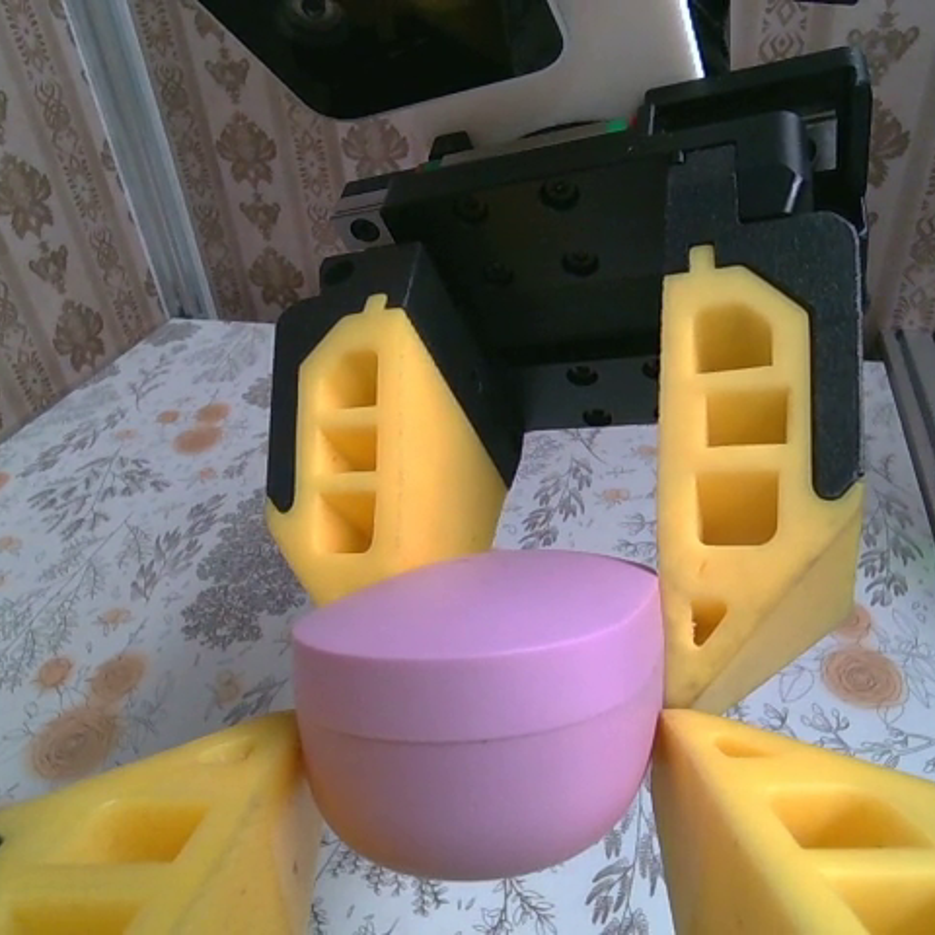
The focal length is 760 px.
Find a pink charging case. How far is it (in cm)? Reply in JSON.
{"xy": [480, 692], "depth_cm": 6.8}
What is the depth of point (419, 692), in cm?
6.8
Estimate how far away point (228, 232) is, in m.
0.82
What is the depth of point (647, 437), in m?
0.57
